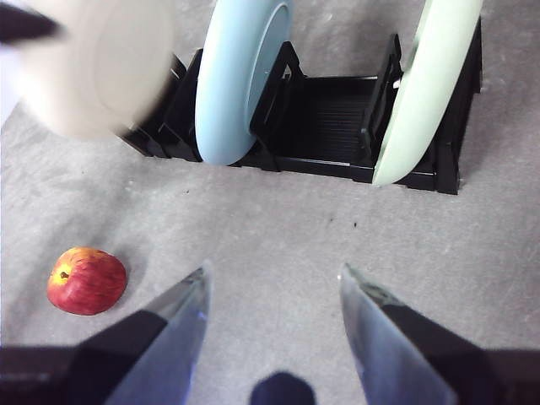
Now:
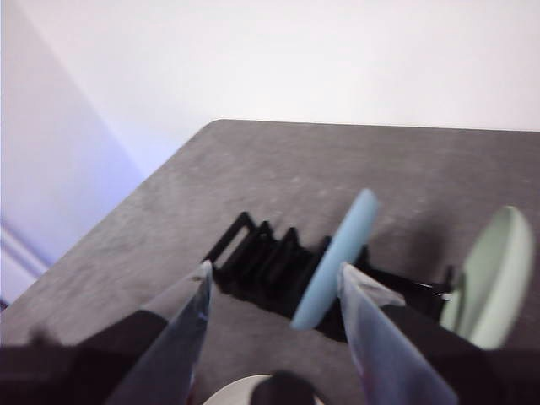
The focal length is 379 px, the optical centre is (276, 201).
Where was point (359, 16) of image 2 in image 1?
out of view
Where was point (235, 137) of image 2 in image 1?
out of view
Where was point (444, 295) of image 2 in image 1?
[395, 83]
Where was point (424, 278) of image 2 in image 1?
[371, 72]
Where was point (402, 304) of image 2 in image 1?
on the gripper
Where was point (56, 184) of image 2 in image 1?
out of view
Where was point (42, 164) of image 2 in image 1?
out of view
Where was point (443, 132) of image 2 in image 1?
out of view
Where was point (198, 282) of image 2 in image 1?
on the gripper
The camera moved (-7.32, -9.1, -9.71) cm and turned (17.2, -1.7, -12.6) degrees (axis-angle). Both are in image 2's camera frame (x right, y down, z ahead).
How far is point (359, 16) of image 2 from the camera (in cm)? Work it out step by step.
In image 1: out of view, so can't triangulate
Estimated depth ≈ 68.6 cm
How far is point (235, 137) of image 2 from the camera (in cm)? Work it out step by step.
In image 1: out of view, so can't triangulate
Estimated depth ≈ 100.1 cm
